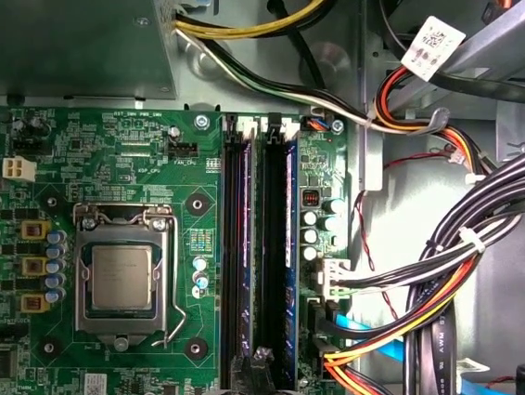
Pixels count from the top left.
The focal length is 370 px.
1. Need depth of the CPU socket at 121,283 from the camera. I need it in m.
Roughly 0.185 m
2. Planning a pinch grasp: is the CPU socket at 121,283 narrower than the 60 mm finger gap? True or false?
True
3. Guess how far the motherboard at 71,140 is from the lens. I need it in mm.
Roughly 190 mm
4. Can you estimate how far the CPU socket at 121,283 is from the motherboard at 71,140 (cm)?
Roughly 7.8 cm
